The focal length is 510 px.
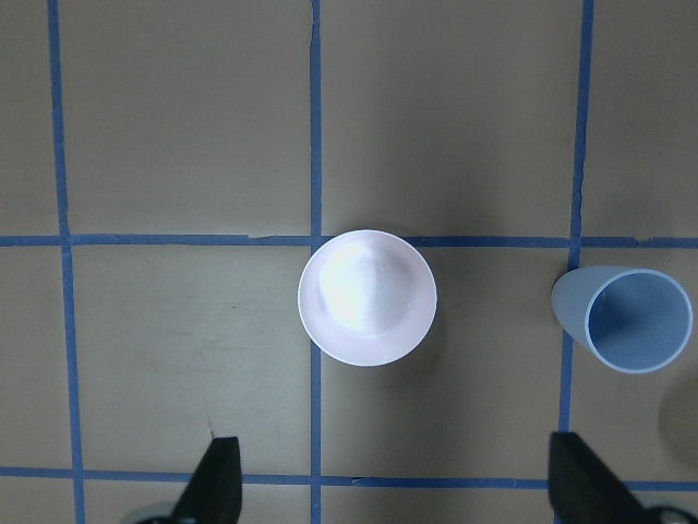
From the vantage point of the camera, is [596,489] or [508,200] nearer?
[596,489]

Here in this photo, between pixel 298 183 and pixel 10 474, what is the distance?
1.363 ft

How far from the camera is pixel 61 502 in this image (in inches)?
20.15

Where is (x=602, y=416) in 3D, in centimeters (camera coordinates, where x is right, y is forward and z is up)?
(24.1, 48.5, -14.6)

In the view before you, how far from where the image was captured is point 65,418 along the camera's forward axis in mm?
502

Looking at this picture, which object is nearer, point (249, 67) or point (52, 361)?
point (249, 67)

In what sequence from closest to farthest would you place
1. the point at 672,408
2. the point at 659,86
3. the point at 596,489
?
the point at 596,489, the point at 659,86, the point at 672,408

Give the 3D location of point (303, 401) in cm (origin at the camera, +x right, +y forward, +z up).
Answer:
(-4.7, 49.2, -13.3)

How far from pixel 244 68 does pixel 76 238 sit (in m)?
0.23

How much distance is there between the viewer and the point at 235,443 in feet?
0.47

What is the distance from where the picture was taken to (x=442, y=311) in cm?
47.8

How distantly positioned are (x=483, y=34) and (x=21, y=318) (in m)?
0.51

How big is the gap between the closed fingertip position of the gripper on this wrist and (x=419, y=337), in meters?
0.28

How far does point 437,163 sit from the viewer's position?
0.46 meters

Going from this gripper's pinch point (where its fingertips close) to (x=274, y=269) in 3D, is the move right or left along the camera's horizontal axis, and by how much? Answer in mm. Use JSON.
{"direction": "left", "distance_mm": 86}

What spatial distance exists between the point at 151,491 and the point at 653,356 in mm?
475

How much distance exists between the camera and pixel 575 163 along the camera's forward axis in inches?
18.09

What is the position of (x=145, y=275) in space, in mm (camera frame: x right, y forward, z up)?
(-197, 483, -11)

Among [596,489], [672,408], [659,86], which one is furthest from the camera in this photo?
[672,408]

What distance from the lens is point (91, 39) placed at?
461 millimetres

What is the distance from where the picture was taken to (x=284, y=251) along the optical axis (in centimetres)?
47.7

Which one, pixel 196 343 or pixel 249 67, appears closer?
pixel 249 67

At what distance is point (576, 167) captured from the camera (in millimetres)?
460

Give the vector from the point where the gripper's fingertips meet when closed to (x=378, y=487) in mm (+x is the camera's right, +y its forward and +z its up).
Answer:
(14, 339, -163)

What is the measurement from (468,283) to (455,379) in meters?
0.09

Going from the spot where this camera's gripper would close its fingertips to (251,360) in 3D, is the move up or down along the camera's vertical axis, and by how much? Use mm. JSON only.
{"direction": "down", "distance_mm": 36}

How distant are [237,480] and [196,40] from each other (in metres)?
0.42
